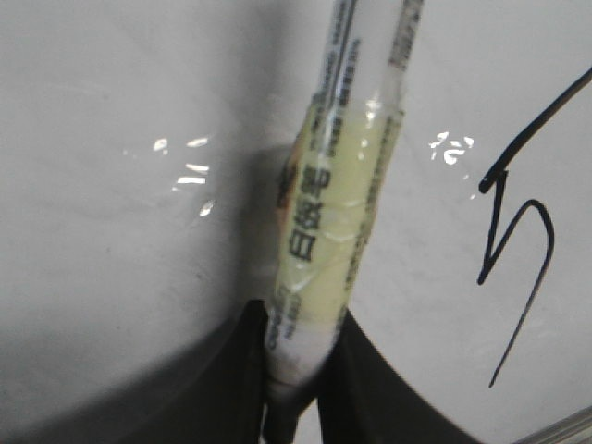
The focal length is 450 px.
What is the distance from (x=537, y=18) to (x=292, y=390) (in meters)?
0.137

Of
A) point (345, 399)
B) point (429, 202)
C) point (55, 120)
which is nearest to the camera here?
point (345, 399)

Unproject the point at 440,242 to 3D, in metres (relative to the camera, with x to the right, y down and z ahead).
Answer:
(0.047, 0.013, 0.148)

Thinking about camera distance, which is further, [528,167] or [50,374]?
[528,167]

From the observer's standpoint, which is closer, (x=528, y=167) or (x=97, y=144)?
(x=97, y=144)

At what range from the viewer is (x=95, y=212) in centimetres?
10.1

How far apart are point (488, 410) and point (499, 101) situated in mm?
115

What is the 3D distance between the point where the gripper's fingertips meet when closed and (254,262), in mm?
21

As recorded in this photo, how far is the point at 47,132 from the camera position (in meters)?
0.094

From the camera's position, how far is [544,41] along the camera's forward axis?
15.2 cm

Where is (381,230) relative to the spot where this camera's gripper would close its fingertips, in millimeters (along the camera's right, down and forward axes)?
(26, -25, 20)

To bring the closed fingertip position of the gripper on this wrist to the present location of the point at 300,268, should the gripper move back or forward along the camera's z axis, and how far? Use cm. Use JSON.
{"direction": "back", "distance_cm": 2.9}

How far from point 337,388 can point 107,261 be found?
5.8 centimetres

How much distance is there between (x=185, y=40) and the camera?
0.336ft

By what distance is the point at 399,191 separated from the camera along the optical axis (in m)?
0.137

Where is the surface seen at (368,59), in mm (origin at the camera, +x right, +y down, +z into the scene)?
(12, -24, 75)

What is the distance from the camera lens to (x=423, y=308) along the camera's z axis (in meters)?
0.149

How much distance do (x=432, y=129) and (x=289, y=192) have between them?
0.220 feet

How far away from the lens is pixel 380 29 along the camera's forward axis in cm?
7.4

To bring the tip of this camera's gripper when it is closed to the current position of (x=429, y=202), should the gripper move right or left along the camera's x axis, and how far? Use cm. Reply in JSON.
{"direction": "right", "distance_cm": 4.2}

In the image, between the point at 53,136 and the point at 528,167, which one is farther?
the point at 528,167

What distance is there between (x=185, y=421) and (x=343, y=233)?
40 millimetres

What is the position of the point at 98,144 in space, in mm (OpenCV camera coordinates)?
(-42, -13, 98)

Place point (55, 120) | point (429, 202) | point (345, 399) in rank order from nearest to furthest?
point (345, 399), point (55, 120), point (429, 202)

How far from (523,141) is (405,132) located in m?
0.051

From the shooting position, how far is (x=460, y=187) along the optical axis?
14.8 cm

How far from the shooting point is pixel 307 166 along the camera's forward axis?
0.083 m
